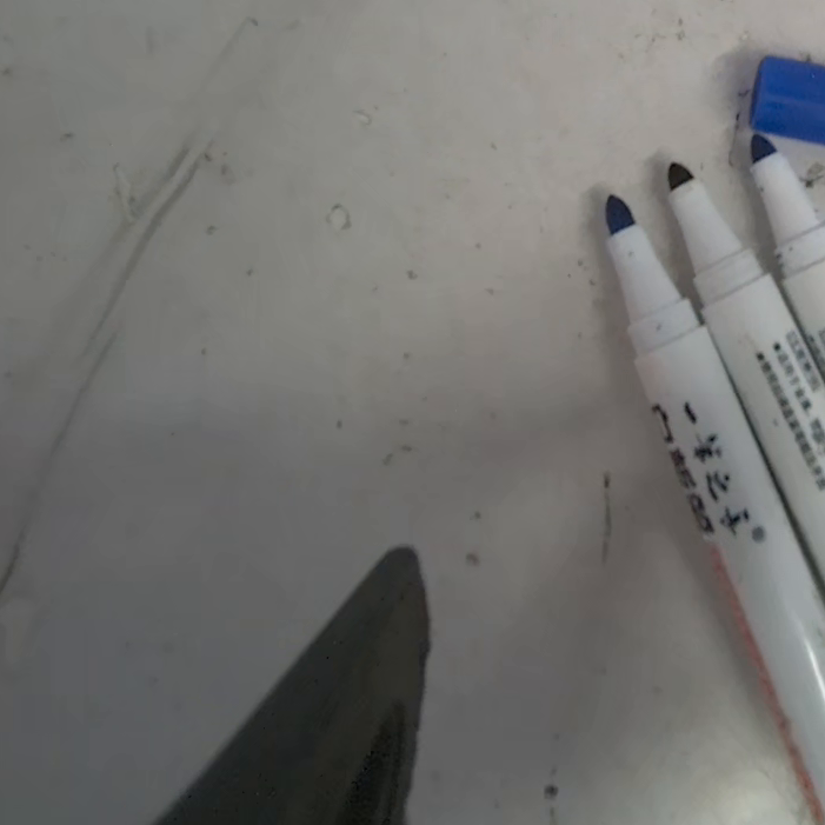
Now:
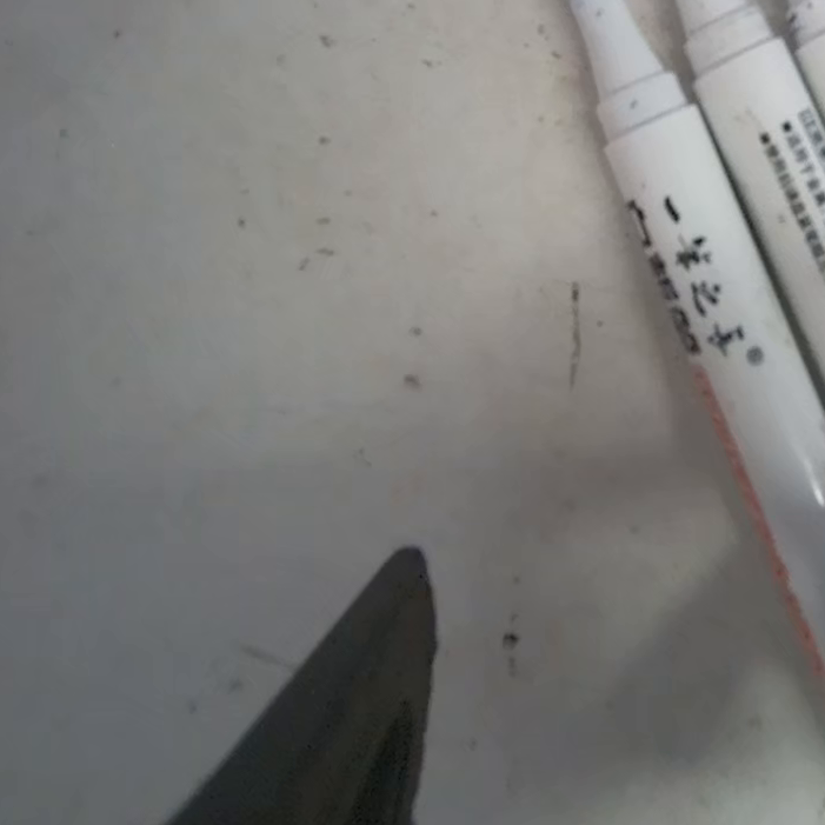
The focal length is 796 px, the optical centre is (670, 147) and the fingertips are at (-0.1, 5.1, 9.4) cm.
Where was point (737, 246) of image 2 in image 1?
[741, 443]
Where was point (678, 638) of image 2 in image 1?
[695, 790]
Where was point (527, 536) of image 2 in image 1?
[565, 696]
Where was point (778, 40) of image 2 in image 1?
[767, 276]
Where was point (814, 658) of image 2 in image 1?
[814, 805]
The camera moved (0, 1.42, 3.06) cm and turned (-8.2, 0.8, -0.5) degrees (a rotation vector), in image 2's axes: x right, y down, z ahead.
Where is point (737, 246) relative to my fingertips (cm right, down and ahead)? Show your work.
Match in image 1: (741, 443)
Lens distortion: small, but non-square pixels can throw off triangulation
Estimated depth ≈ 10.1 cm
Right of the camera = (x - centre x) * depth / focal length = (737 - 670) * 10.1 / 796 = 0.9 cm
Down from the camera = (y - centre y) * depth / focal length = (246 - 147) * 10.1 / 796 = 1.3 cm
From the fingertips = (right, down, depth) - fingertips = (0.9, 1.3, 10.1) - (-0.1, 5.1, 9.4) = (1.0, -3.8, 0.7) cm
If I closed now, would that point be between the fingertips? no
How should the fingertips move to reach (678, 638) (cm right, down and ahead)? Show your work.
Match in image 1: (695, 790)
Lens distortion: small, but non-square pixels can throw off triangulation
Estimated depth ≈ 10.9 cm
Right of the camera ≈ 0.1 cm
Down from the camera ≈ 6.3 cm
From the fingertips = (right, down, depth) - fingertips = (0.1, 6.3, 10.9) - (-0.1, 5.1, 9.4) = (0.2, 1.2, 1.5) cm
If I closed now, would that point be between the fingertips? maybe
